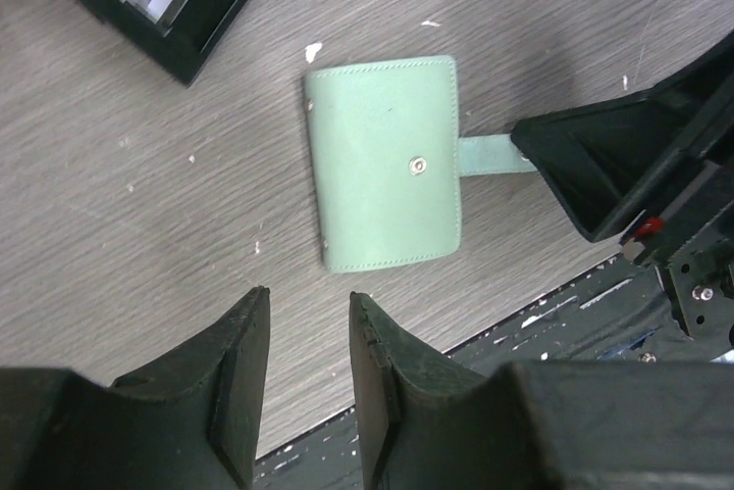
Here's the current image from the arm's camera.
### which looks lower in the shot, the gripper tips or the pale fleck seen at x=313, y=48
the gripper tips

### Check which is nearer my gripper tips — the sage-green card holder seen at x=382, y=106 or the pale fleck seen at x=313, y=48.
sage-green card holder

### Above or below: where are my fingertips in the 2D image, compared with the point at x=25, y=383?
above

